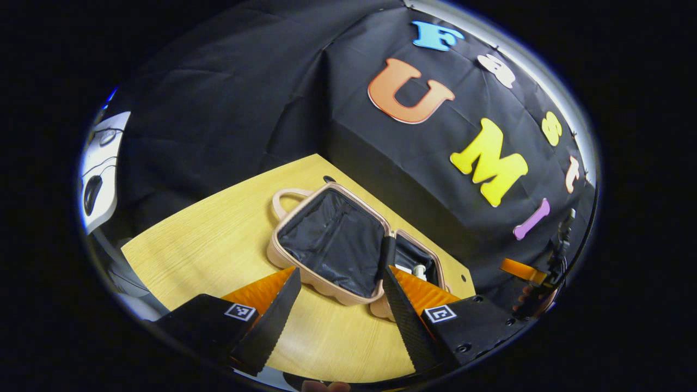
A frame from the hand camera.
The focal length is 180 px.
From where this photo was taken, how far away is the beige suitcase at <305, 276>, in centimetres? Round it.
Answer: The beige suitcase at <305, 276> sits about 22 cm away.
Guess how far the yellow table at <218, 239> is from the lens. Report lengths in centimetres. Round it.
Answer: Depth: 20 cm.
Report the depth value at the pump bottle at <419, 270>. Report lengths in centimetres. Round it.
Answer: Maybe 42 cm.
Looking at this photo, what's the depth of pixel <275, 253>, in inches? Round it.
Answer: 8 in, roughly.
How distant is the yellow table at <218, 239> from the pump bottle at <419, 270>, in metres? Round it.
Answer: About 0.48 m.
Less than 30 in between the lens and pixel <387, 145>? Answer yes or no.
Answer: yes
